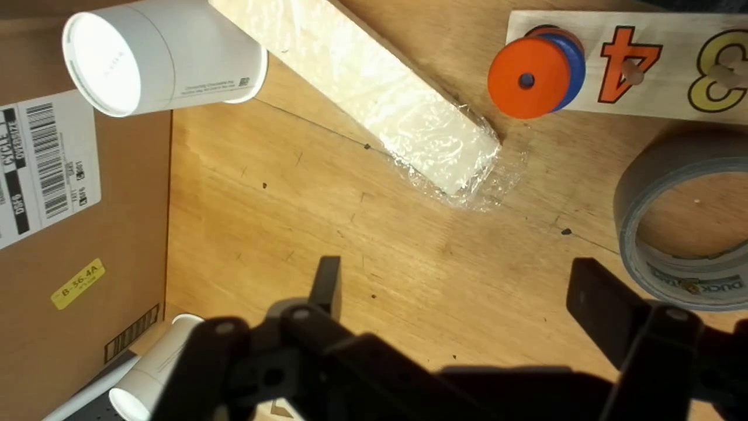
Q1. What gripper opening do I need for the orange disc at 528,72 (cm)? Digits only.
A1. 3.7

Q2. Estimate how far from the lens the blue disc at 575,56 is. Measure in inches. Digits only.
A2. 7.9

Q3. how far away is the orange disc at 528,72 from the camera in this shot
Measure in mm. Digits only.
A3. 203

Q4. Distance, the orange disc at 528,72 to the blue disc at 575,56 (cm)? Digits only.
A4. 2.3

